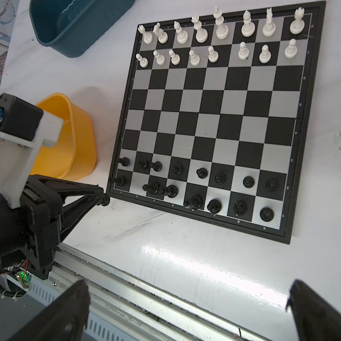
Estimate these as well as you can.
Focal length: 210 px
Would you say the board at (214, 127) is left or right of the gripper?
right

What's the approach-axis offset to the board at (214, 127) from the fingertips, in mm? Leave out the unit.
258

